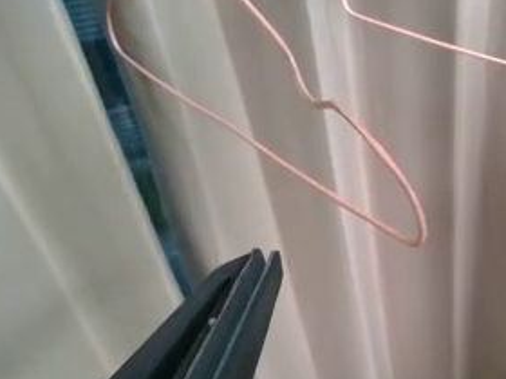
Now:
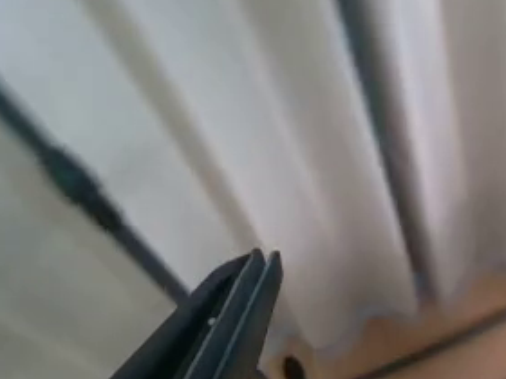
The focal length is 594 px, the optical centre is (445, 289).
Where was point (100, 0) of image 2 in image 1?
out of view
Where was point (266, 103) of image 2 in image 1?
[76, 339]
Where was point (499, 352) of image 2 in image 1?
out of view
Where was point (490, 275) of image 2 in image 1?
out of view
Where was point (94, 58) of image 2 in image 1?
out of view
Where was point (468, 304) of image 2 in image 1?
out of view
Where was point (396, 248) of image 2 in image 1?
out of view
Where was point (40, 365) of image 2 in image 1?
out of view
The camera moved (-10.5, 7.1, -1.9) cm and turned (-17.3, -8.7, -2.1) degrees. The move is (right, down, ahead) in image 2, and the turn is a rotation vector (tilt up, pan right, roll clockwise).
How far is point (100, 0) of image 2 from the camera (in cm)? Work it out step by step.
Match in image 1: out of view, so can't triangulate
Depth ≈ 60.6 cm
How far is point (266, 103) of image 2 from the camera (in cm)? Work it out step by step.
Match in image 1: (76, 339)
Lens distortion: small
With the camera's turn undone = (76, 339) rotated by (17.3, 8.7, 2.1) degrees = (186, 149)
Shift in x = 186 - 266 = -80 px
Pixels from centre = 186 - 445 = -259 px
Depth = (focal length · move right - pixels from centre · move ahead) / shift = (594 · (-10.5) - (-259) · (-1.9)) / (-80) = (-6237 - 492.1) / (-80) = -6729.1 / (-80) = 84.1 cm
